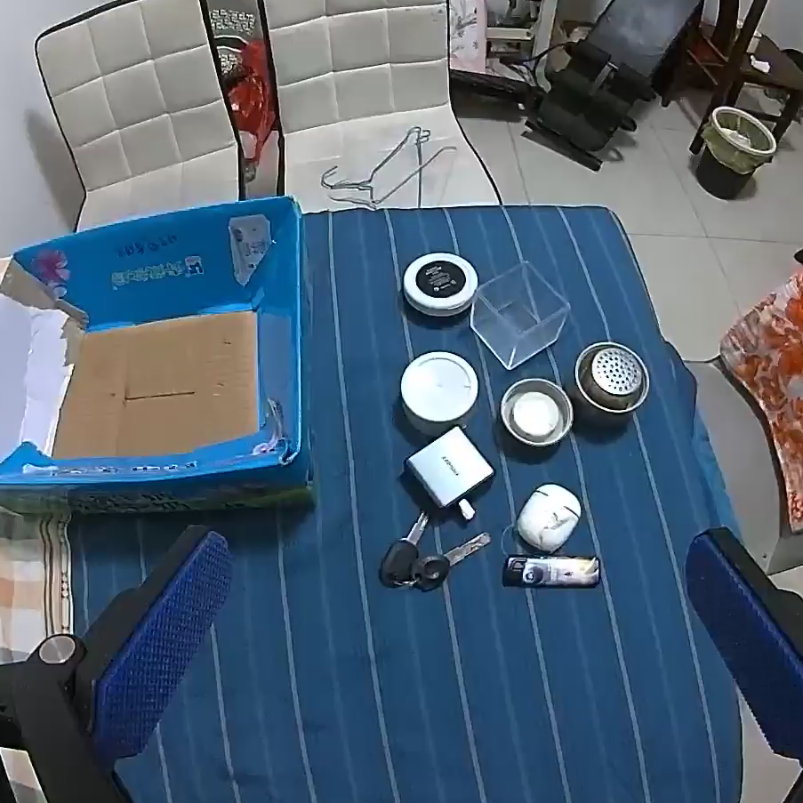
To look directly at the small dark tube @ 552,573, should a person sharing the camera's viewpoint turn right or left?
Right.

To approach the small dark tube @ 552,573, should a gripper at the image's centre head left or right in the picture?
Right.

